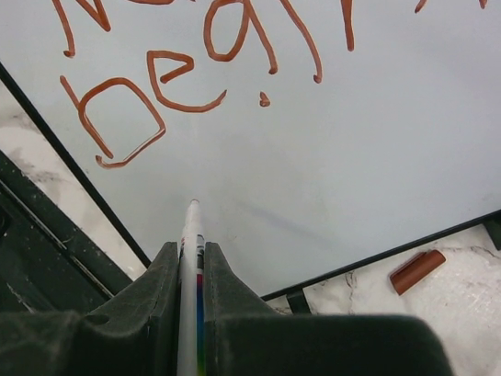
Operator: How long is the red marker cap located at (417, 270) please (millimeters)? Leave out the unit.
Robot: 41
